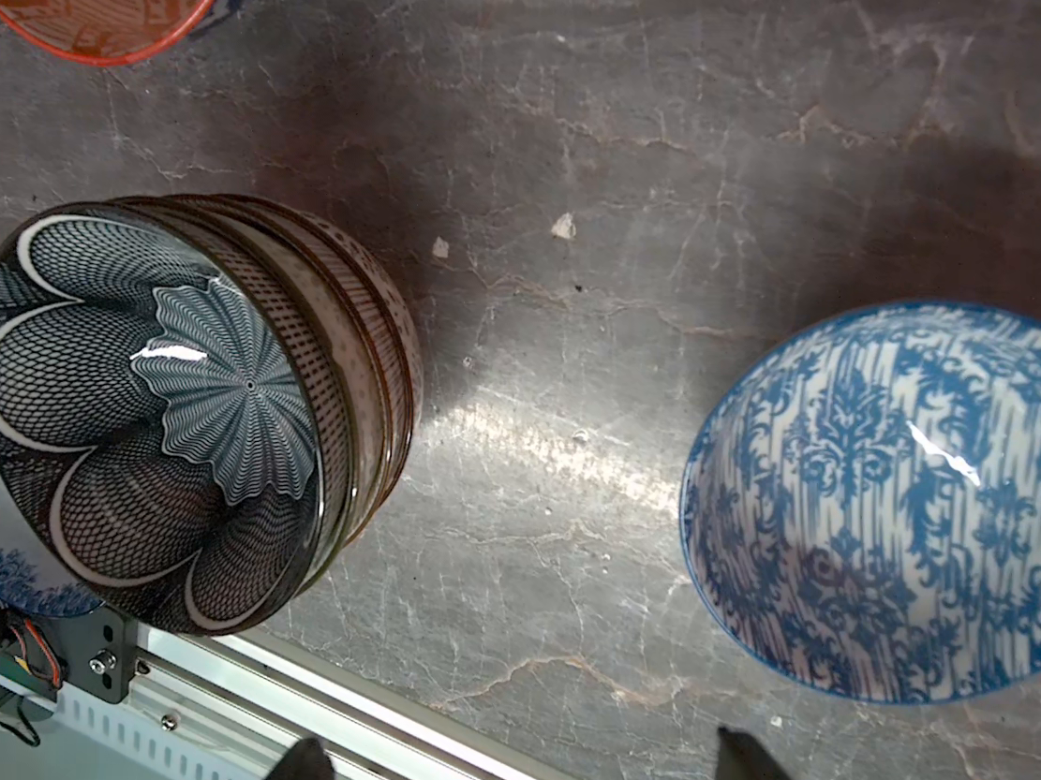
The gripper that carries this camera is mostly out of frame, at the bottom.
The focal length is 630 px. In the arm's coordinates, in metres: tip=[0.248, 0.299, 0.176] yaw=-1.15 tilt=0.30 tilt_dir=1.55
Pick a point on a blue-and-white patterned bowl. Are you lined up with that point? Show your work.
Blue-and-white patterned bowl: pixel (922, 479)
Going straight down, the gripper lands at: (632, 411)
Gap right in the image: about 0.099 m
Gap up in the image: about -0.011 m
Image right, in the arm's axes = (cos(yaw), sin(yaw)) = (cos(-1.15), sin(-1.15)) = (0.408, -0.913)
Image up, in the arm's axes = (-sin(yaw), cos(yaw)) = (0.913, 0.408)
Move = gap right * image right + gap up * image up = 0.099 * (0.408, -0.913) + (-0.011) * (0.913, 0.408) = (0.030, -0.095) m
New position = tip + move = (0.248, 0.299) + (0.030, -0.095) = (0.278, 0.204) m
Length of the move = sqrt(0.030^2 + (-0.095)^2) = 0.100 m
Lined up (within 0.02 m)? 0.100 >= 0.02, so no
